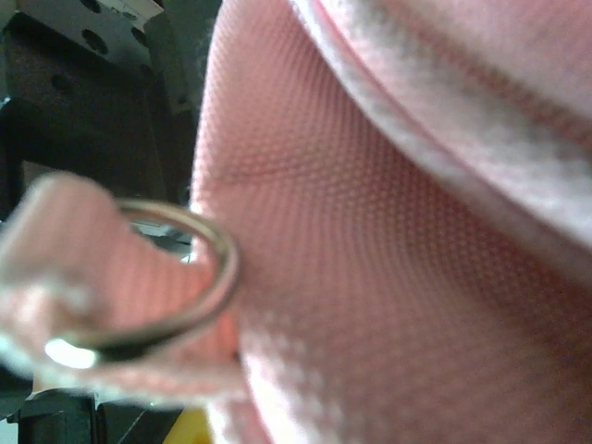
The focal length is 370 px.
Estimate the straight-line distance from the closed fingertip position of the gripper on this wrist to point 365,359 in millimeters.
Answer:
36

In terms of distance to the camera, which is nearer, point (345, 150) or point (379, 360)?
point (379, 360)

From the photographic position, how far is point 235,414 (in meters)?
0.060

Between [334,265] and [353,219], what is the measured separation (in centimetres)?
1.3

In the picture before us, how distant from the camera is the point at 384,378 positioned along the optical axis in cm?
5.9

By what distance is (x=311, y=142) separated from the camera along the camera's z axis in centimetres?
8.1

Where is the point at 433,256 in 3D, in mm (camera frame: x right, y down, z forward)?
(30, 7, 80)

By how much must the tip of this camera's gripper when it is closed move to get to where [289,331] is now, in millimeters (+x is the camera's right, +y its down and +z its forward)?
(-3, -17, -32)

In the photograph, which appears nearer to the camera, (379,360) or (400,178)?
(379,360)

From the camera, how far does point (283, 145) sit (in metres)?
0.079

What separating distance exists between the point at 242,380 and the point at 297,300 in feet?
0.054

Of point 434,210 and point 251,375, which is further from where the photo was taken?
point 434,210

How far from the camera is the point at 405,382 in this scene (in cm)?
6.0

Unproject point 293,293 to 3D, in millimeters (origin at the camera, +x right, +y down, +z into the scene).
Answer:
(0, 12, 64)

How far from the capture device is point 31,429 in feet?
1.108

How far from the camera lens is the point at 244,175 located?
7.5 centimetres

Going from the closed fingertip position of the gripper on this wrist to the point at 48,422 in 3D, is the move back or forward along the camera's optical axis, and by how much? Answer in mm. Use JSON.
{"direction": "forward", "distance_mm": 260}

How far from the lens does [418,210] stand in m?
0.083

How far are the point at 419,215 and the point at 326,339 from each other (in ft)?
0.124

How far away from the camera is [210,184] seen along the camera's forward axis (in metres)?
0.074

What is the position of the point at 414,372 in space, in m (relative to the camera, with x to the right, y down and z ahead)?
(0.020, 0.025, 0.061)

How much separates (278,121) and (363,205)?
0.085ft

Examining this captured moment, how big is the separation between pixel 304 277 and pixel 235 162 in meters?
0.028
